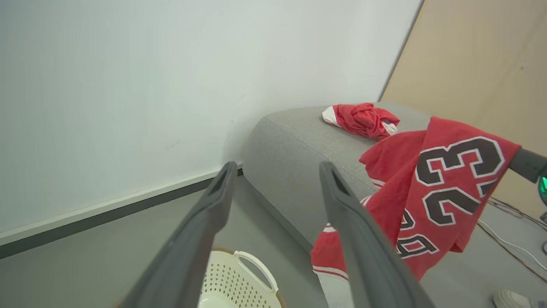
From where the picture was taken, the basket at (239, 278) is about 0.43 metres away.
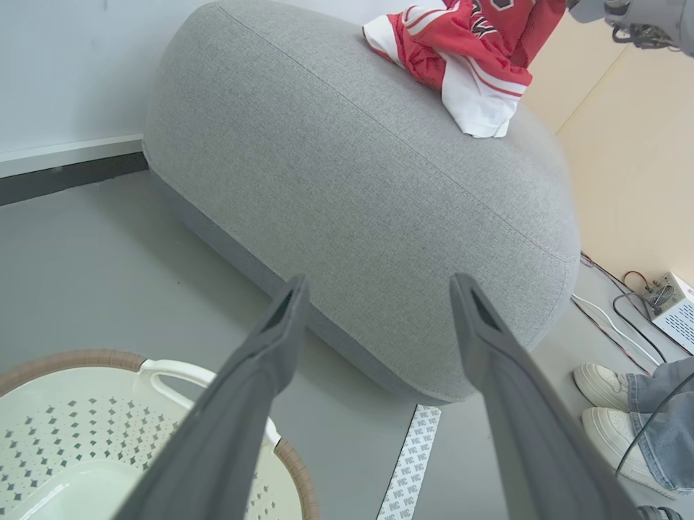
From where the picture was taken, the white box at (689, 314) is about 1.11 metres away.
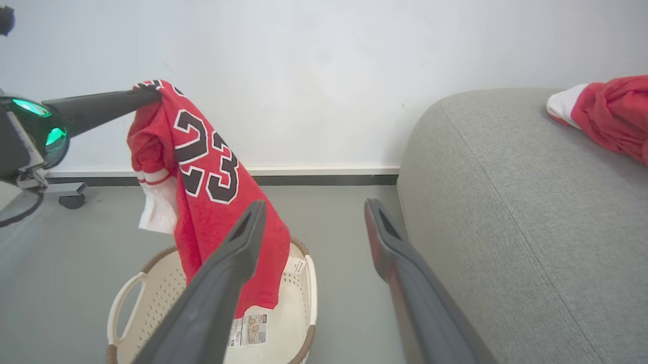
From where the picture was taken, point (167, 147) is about 0.21 metres away.
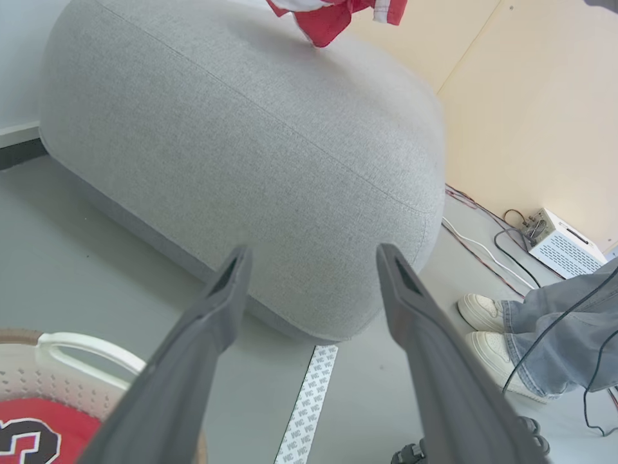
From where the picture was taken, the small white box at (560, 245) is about 1.25 metres away.
